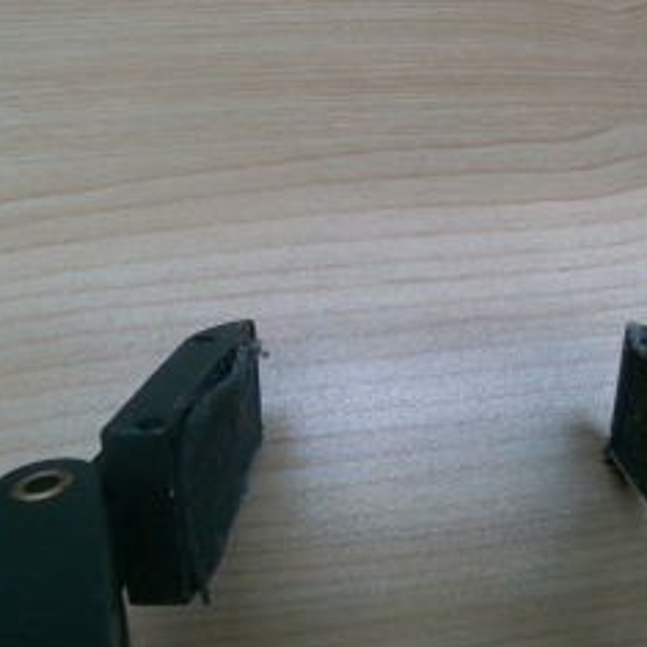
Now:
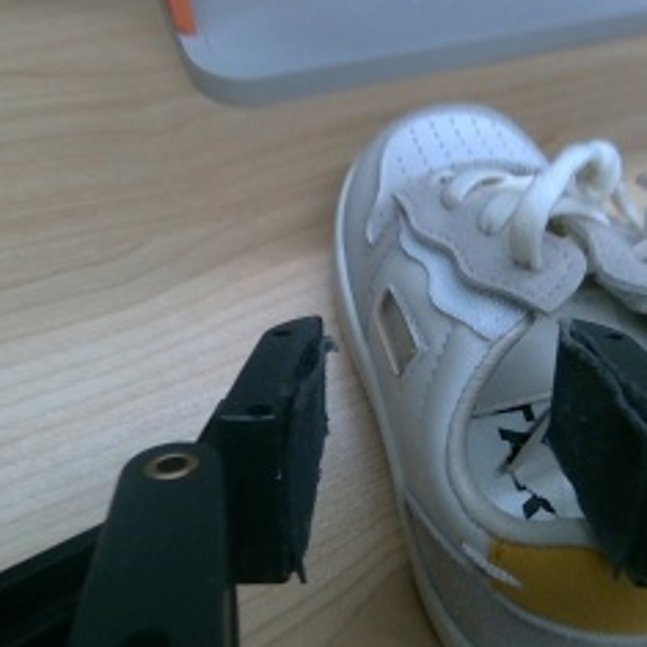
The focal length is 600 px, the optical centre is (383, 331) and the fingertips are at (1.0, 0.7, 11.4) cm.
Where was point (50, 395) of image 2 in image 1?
[499, 278]
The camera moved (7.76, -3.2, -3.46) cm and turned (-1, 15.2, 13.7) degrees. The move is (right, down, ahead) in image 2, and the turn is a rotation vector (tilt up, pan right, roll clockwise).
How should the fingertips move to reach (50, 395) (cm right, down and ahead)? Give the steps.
In image 1: (499, 278)
Lens distortion: small
Without the rotation = (499, 278) rotated by (1, -15.2, -13.7) degrees = (323, 261)
Disparity in x = 323 - 50 = 273 px
Pixels from centre = 323 - 383 = -60 px
Depth = (focal length * move right - pixels from centre * move ahead) / disparity = (600 * 7.76 - (-60) * (-3.46)) / 273 = (4656 - 207.6) / 273 = 4448.4 / 273 = 16.3 cm
Right of the camera = (x - centre x) * depth / focal length = (50 - 383) * 16.3 / 600 = -9.0 cm
Down from the camera = (y - centre y) * depth / focal length = (395 - 331) * 16.3 / 600 = 1.7 cm
From the fingertips = (right, down, depth) - fingertips = (-9.0, 1.7, 16.3) - (1.0, 0.7, 11.4) = (-10.0, 1.0, 4.9) cm
Between the fingers? no
